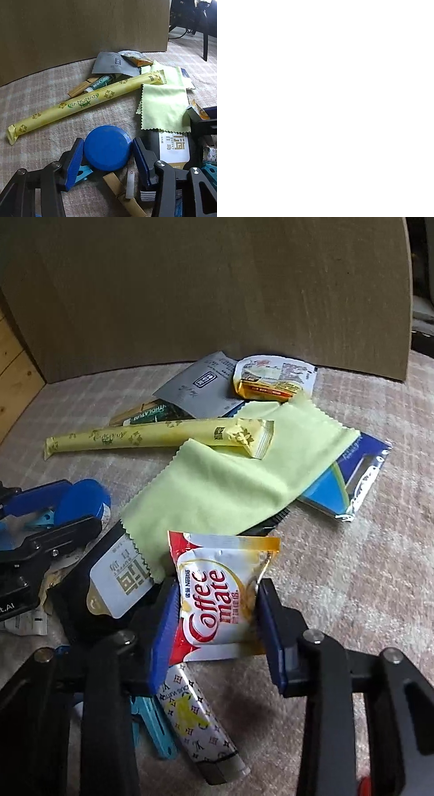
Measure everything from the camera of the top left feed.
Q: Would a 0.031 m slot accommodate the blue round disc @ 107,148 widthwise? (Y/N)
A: N
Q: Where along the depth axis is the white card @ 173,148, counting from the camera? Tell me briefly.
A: About 0.113 m.
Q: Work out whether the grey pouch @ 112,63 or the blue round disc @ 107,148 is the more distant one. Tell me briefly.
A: The grey pouch is further.
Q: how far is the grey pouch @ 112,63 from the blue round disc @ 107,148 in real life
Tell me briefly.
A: Best guess: 0.128 m.
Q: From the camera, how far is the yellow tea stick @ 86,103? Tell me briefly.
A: Its depth is about 0.147 m.
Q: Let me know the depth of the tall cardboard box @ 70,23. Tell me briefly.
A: Roughly 0.166 m.
